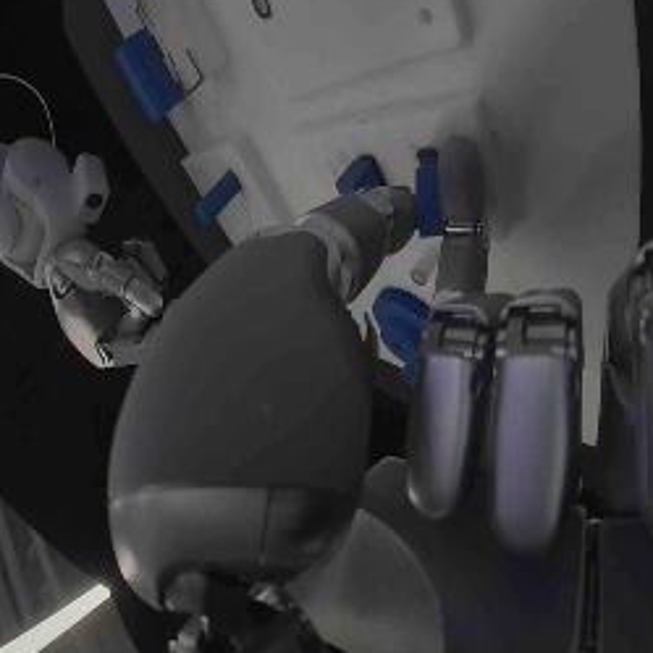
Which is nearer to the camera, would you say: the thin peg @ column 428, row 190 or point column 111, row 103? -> the thin peg @ column 428, row 190
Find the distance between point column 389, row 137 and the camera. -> 13.8 cm
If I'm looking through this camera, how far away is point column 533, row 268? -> 14.0 cm
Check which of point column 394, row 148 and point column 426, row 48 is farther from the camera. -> point column 394, row 148
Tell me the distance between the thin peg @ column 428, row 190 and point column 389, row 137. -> 3.0 cm
